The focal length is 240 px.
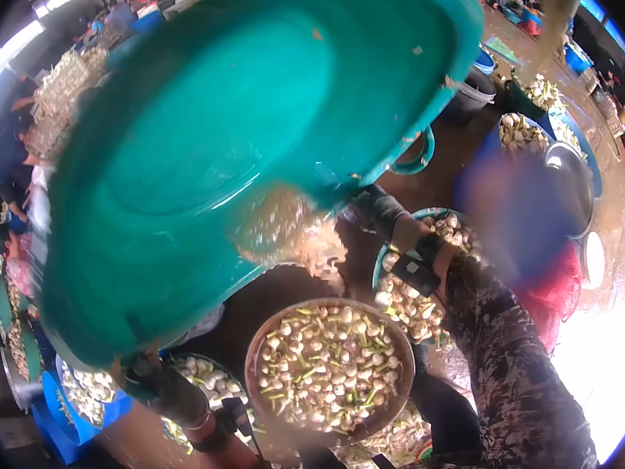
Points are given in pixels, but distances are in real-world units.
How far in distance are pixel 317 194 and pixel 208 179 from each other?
22.7cm

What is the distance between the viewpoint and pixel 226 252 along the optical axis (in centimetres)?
47.0

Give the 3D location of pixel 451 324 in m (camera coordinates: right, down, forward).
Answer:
(0.190, 0.122, 0.276)

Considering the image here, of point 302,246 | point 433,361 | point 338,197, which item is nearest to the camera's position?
point 338,197

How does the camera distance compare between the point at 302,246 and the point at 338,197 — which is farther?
the point at 302,246

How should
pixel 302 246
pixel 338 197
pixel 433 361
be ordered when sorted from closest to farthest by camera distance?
pixel 338 197 < pixel 302 246 < pixel 433 361

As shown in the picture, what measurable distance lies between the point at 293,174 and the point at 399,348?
29.20 inches

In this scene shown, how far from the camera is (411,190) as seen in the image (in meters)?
1.12

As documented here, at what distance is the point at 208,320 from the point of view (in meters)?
0.81

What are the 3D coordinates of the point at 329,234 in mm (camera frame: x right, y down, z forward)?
(40, -1, 577)

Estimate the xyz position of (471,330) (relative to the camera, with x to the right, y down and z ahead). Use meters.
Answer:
(0.194, 0.116, 0.233)

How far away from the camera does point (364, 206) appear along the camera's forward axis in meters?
0.45

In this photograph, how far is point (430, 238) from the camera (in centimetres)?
33.1

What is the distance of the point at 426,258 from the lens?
1.058ft

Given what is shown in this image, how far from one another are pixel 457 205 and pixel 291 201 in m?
0.90

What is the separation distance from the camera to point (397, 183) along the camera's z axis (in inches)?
44.05

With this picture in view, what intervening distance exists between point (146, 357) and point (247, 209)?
350mm

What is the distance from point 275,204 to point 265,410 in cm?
82.3

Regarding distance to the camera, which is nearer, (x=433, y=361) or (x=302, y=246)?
(x=302, y=246)

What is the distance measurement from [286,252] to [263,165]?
0.639 ft

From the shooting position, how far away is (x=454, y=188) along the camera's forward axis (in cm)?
106.1

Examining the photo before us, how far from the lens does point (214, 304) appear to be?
0.44 metres

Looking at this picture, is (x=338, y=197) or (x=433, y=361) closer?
(x=338, y=197)
